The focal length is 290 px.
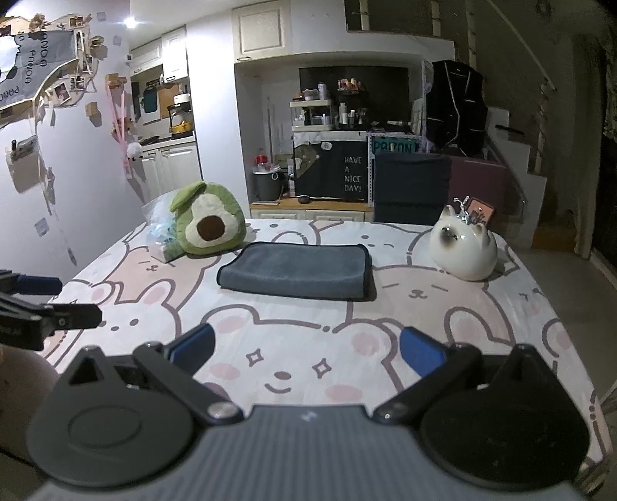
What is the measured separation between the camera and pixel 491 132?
169.2 cm

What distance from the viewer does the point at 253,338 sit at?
0.45m

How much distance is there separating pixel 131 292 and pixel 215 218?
0.27m

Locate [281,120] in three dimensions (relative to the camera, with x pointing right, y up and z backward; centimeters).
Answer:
(-25.4, 132.5, -246.5)

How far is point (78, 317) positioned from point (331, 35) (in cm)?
221.8

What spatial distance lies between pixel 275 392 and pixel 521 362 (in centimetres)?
34.1

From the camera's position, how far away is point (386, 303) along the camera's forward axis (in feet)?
1.65

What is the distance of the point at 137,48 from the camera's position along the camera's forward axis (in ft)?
6.06

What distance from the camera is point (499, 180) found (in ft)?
5.53

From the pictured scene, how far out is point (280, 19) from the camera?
1555 mm

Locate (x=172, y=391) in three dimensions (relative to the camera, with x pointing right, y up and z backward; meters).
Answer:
(-0.034, -0.033, -0.061)

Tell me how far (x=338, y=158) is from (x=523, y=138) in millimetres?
1584

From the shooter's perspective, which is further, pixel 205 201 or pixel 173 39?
pixel 173 39

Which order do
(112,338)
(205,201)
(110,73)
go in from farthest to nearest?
1. (110,73)
2. (205,201)
3. (112,338)

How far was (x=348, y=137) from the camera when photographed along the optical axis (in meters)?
2.09

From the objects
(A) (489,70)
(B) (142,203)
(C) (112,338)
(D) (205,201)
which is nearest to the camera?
(C) (112,338)

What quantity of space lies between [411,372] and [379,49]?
2088 millimetres

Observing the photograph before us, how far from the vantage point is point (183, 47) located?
1.79m

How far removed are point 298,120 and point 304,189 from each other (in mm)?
595

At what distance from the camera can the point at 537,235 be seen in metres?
2.01

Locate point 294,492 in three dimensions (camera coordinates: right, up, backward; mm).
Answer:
(-2, -37, -35)

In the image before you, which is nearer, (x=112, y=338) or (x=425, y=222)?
(x=112, y=338)

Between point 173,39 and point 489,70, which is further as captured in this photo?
point 173,39
